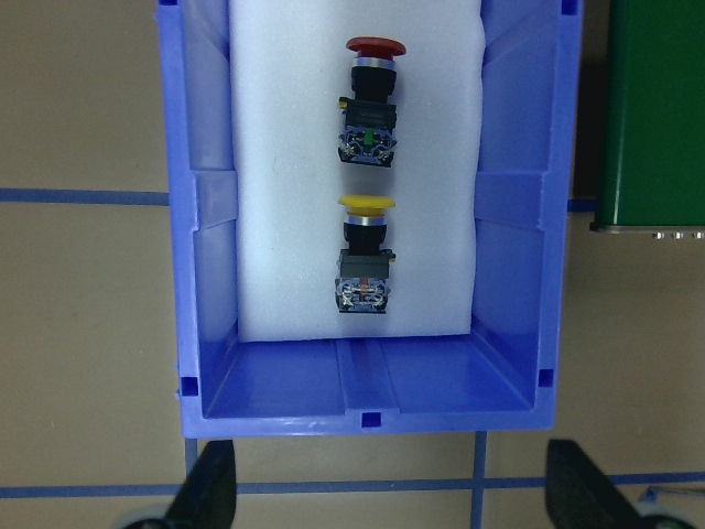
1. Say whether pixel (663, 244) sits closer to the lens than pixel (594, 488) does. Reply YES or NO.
NO
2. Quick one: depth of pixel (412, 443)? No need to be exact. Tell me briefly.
Roughly 43 centimetres from the viewpoint.
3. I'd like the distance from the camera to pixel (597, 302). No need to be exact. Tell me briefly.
Roughly 42 centimetres from the viewpoint.
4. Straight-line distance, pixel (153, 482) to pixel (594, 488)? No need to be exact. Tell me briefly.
I'd say 39 centimetres.
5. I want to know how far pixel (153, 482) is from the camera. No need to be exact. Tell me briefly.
It's 42 centimetres away.
